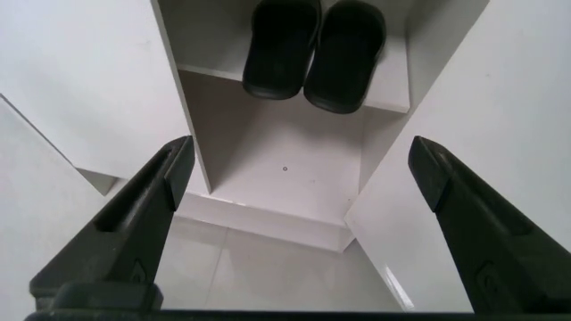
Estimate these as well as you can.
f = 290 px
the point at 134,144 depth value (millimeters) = 387
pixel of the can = No can in this image
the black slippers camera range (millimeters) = 335
